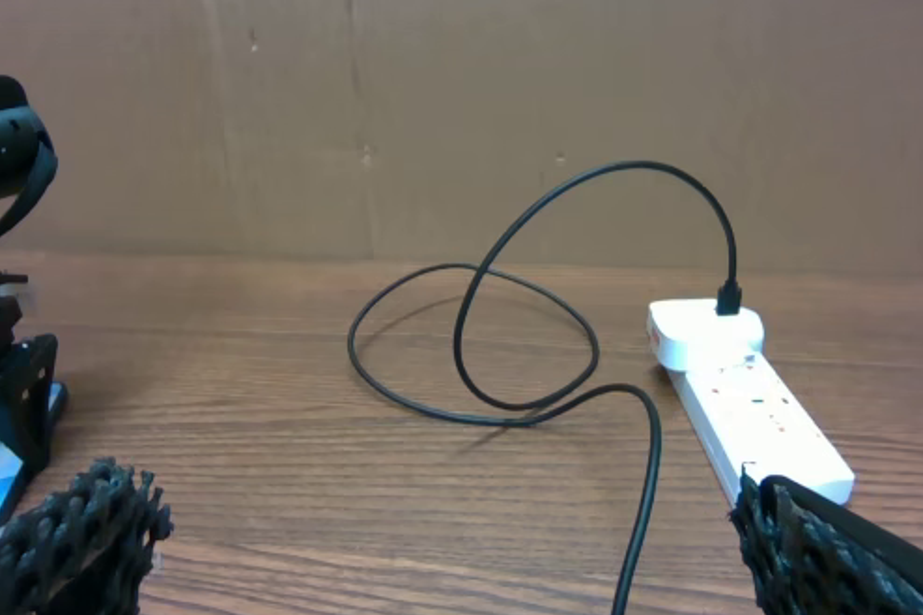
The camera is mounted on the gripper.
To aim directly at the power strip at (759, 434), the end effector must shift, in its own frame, down.
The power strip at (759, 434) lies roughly 12.3in from the fingertips.
